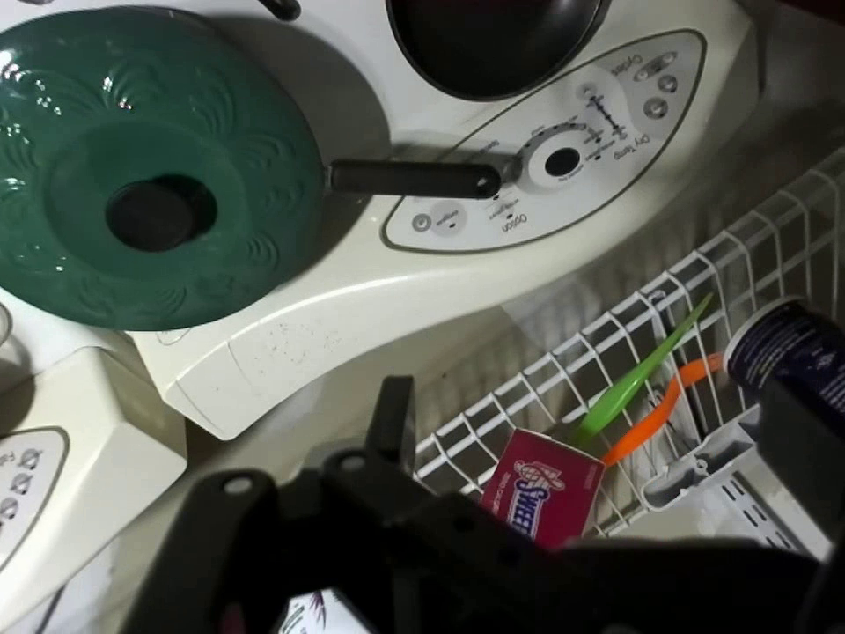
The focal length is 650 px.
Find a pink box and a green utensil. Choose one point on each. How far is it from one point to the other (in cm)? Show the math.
Pink box: pixel (540, 490), depth ≈ 40.9 cm
Green utensil: pixel (619, 394), depth ≈ 46.8 cm
Gap across the image ≈ 8.3 cm
Depth gap = 46.8 − 40.9 = 5.9 cm
Total distance = √(gap across the image² + depth gap²) = √(8.3² + 5.9²) = 10.2 cm
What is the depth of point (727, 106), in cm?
62.9
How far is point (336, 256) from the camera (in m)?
0.603
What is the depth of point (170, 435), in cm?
65.5
